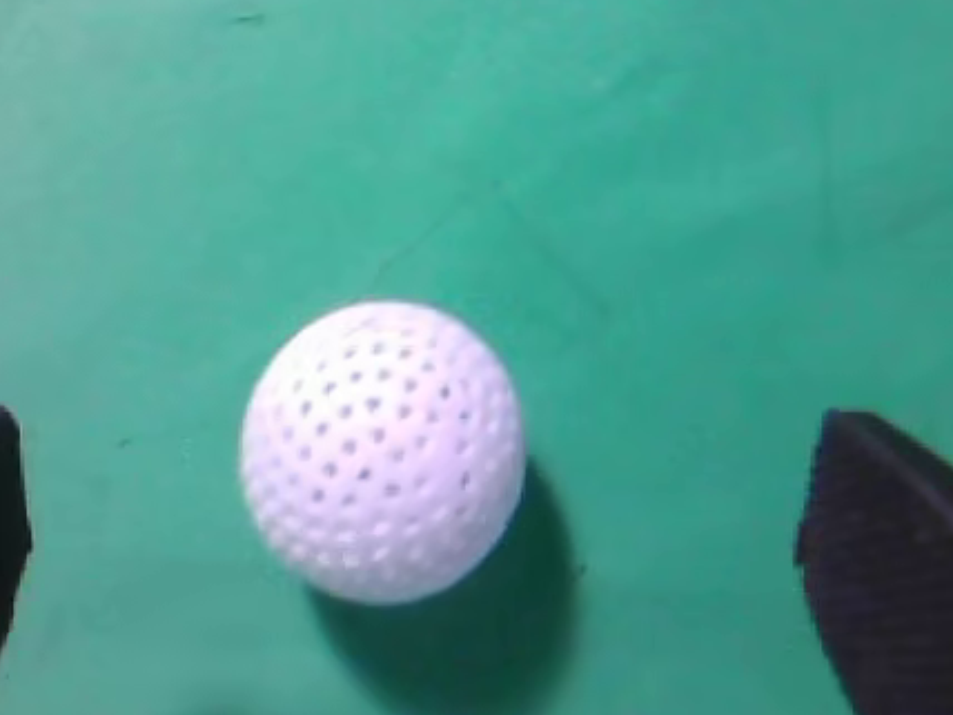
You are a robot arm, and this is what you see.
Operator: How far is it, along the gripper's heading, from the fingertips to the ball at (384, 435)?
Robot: 0.7 inches
